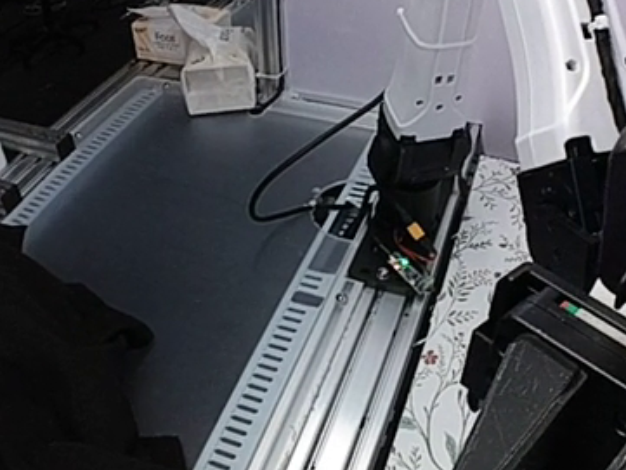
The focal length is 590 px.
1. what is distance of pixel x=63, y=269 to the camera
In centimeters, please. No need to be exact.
About 60 cm from the camera.
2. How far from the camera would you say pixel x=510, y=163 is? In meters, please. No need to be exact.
Depth: 0.70 m.
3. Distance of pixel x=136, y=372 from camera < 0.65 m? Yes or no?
Yes.
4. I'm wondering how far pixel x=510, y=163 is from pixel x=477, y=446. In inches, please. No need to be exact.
Roughly 25 in.
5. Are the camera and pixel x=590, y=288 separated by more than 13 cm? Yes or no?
Yes.
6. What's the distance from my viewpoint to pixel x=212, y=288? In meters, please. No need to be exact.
Its depth is about 0.57 m.
